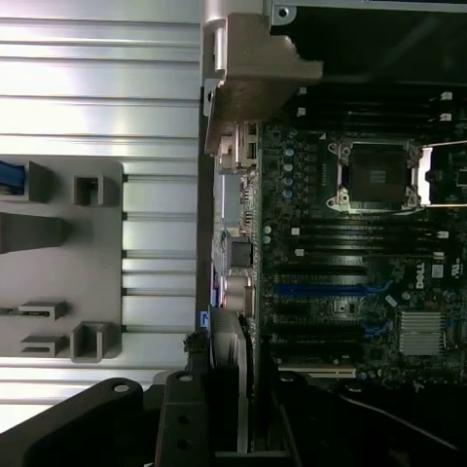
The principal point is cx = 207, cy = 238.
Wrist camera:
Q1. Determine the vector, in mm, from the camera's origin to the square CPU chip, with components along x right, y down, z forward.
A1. (172, -73, 383)

